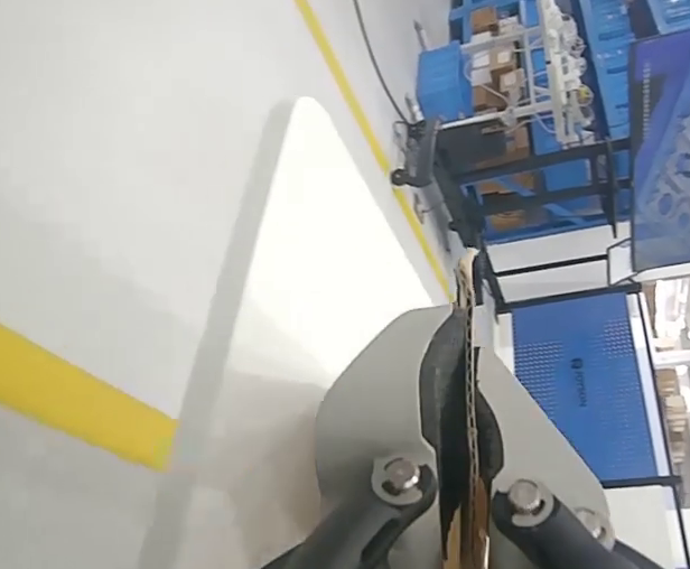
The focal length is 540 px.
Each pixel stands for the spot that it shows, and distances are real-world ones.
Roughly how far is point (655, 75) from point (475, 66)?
161.9 centimetres

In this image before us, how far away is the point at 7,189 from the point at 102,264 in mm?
171

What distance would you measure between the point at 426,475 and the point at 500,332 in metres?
4.377

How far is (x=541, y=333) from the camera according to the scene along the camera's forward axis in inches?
159.12

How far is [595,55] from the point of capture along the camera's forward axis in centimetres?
348.8

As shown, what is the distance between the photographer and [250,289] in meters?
0.236

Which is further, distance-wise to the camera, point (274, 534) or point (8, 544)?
point (8, 544)

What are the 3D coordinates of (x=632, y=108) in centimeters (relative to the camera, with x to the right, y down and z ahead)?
(116.5, -74.1, 210.4)

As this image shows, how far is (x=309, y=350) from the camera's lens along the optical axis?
267 mm

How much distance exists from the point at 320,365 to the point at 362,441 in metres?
0.174

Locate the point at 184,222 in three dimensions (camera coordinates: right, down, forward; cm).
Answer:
(-31.3, -11.9, 117.3)

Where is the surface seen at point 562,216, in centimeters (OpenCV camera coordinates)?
(140.6, -46.0, 338.8)

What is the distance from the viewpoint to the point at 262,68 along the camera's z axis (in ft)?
5.242

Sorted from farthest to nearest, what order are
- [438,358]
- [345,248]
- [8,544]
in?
1. [8,544]
2. [345,248]
3. [438,358]

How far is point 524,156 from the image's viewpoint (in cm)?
282.6

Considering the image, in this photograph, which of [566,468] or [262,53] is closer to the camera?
[566,468]

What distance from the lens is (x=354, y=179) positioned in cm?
35.9

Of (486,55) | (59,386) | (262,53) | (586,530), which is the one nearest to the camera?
(586,530)

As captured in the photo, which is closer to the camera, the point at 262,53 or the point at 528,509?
the point at 528,509

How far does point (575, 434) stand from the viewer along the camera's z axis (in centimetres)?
343.9

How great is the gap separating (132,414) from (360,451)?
3.057ft

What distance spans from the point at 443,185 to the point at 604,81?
1.531 m

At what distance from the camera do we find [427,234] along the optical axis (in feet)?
9.042
